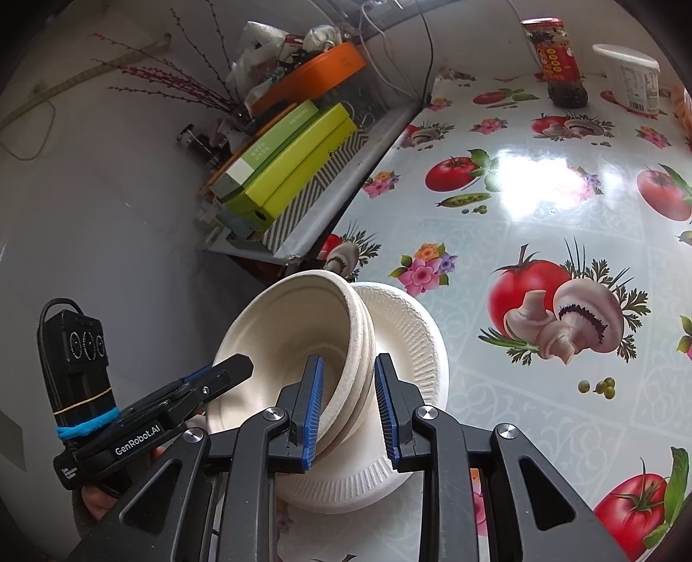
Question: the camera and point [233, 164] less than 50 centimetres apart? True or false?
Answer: True

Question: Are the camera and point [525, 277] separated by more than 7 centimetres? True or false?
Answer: True

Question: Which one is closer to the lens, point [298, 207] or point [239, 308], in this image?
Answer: Point [298, 207]

